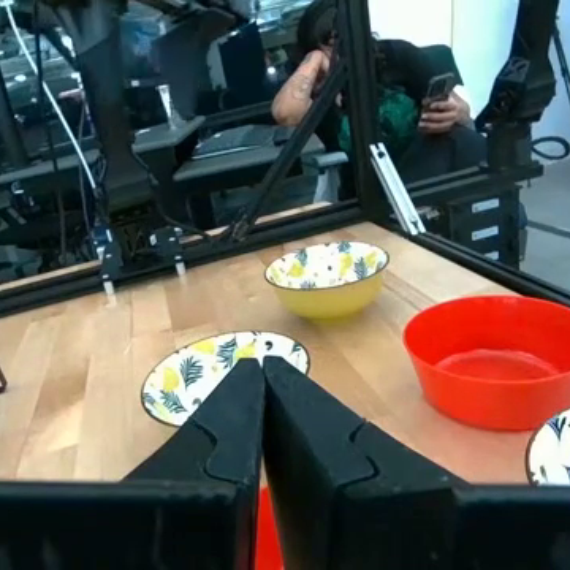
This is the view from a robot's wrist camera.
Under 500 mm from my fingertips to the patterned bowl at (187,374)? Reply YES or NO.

YES.

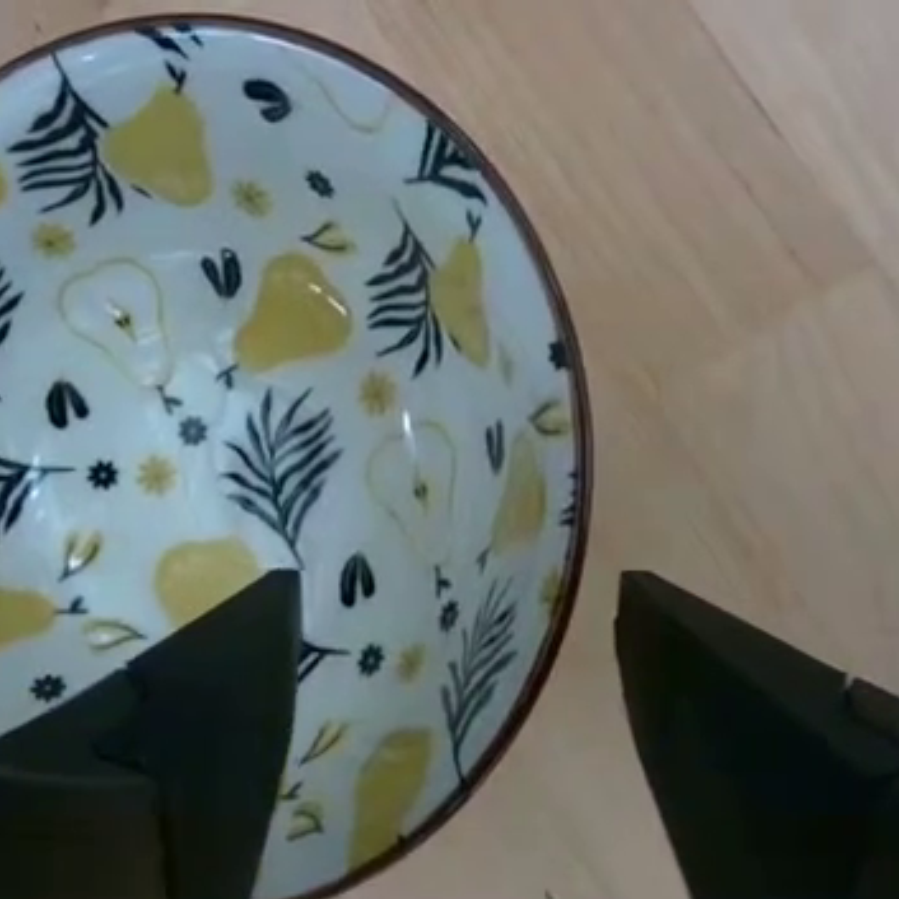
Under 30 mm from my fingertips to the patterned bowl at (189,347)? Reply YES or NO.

NO.

